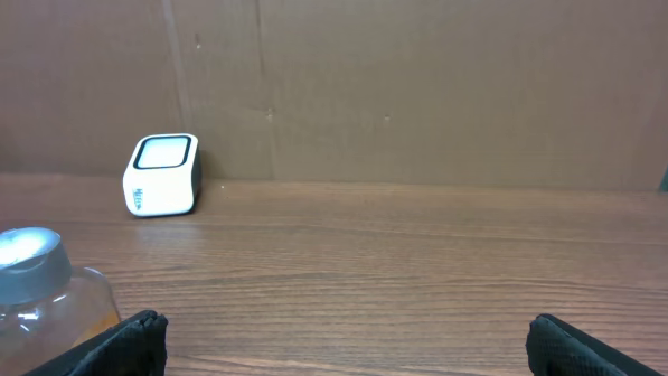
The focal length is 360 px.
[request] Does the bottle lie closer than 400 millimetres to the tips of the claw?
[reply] Yes.
